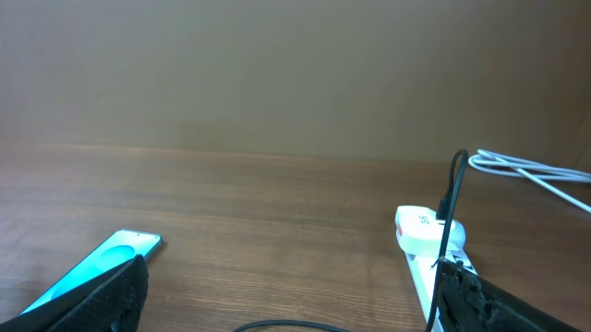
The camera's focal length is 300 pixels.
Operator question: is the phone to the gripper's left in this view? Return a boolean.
True

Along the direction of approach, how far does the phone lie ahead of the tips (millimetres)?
Roughly 222 mm.

